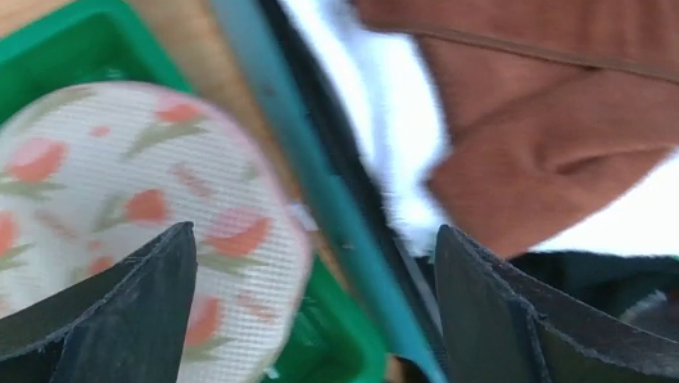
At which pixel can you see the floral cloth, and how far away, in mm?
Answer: (87,193), 209 millimeters
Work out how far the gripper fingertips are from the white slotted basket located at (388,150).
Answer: No white slotted basket in view, so I can't say.
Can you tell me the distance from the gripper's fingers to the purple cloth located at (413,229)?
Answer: I can't find the purple cloth in this picture.
